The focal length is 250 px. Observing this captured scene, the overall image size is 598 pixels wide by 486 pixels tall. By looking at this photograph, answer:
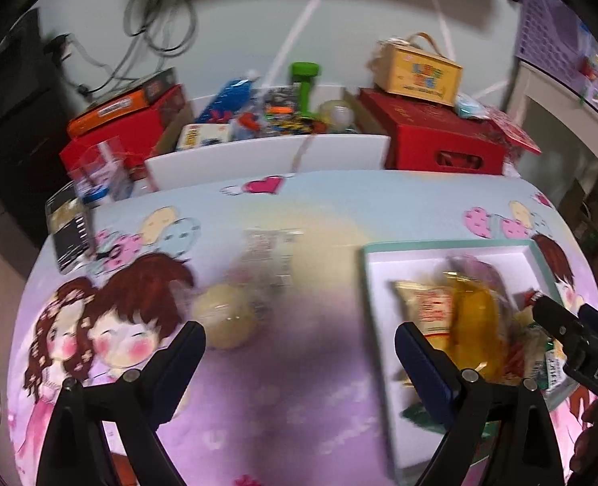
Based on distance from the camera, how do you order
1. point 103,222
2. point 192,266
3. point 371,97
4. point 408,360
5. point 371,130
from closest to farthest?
point 408,360, point 192,266, point 103,222, point 371,130, point 371,97

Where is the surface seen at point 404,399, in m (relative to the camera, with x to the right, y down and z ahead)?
(0.092, 0.134, 0.167)

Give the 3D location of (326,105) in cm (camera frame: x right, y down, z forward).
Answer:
(5.5, -28.2, 44.7)

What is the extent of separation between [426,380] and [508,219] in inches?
15.54

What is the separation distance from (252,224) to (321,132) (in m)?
0.28

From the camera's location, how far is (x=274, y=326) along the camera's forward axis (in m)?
0.22

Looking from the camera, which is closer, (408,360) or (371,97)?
(408,360)

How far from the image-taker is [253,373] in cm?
18.8

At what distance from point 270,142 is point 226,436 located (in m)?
0.37

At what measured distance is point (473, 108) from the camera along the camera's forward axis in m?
0.45

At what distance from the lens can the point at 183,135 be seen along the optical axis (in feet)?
1.39

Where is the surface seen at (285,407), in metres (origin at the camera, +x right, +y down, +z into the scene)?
(-0.011, 0.135, 0.170)

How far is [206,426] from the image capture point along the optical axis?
0.15 meters

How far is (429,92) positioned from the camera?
471 mm

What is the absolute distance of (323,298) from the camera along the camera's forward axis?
0.769 feet

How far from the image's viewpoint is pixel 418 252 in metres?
0.25

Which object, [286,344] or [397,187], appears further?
[397,187]

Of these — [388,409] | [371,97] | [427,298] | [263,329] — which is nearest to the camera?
[388,409]

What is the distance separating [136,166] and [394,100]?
2.029ft

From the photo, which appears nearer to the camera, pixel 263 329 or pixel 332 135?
pixel 263 329

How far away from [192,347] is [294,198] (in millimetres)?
255

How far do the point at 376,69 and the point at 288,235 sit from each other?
1.794 ft

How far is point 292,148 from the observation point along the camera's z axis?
366 mm
